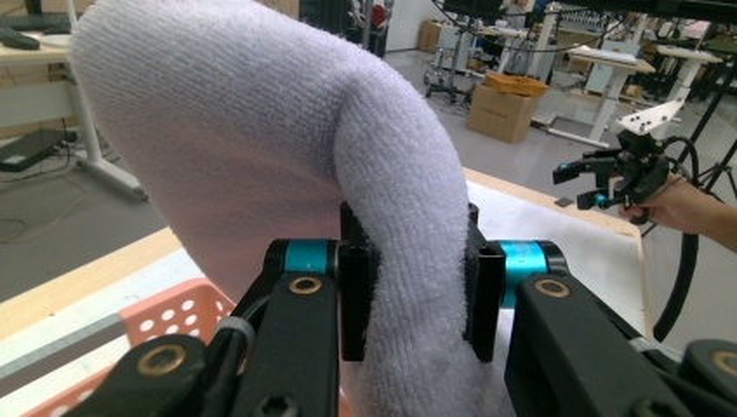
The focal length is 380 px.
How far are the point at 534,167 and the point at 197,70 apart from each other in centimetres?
271.9

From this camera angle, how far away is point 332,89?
0.081 meters

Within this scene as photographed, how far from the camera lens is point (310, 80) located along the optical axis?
0.266 ft

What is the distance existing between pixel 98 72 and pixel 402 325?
0.286 ft

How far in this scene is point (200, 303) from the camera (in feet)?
0.971

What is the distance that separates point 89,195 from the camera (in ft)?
5.266

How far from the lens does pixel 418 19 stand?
4.663m

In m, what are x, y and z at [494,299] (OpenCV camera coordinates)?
(0.026, 0.019, 0.078)

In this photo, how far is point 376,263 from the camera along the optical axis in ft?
0.260

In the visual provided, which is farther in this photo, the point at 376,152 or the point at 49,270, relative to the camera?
the point at 49,270

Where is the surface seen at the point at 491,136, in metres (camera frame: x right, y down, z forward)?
(0.958, -0.566, 2.959)

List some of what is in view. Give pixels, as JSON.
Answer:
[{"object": "towel", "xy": [261, 148]}]

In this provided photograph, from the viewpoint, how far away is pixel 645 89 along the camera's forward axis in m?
4.445

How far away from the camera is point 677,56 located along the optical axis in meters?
4.078

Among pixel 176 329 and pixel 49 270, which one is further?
pixel 49 270

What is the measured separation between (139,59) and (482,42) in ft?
14.590

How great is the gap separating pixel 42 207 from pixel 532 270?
6.397ft

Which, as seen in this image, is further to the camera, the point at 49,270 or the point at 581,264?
the point at 49,270
